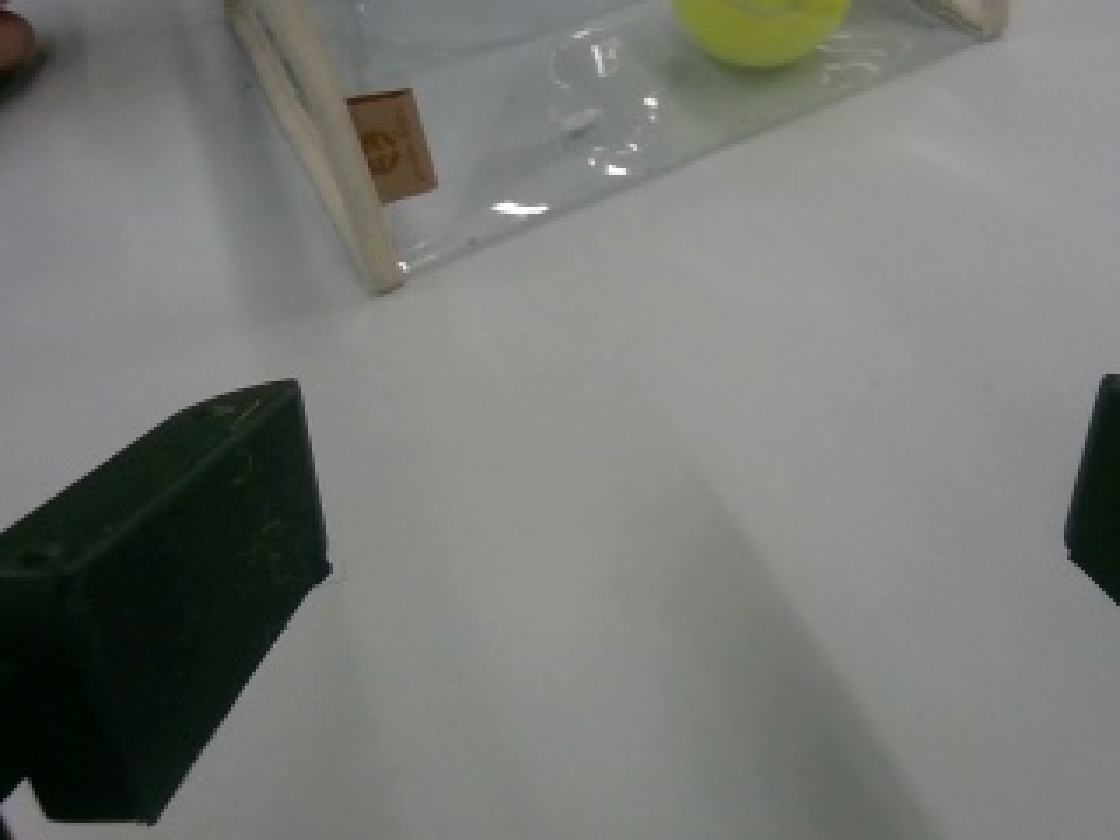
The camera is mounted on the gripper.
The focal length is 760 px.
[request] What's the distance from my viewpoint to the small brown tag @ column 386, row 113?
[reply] 8 inches from the camera.
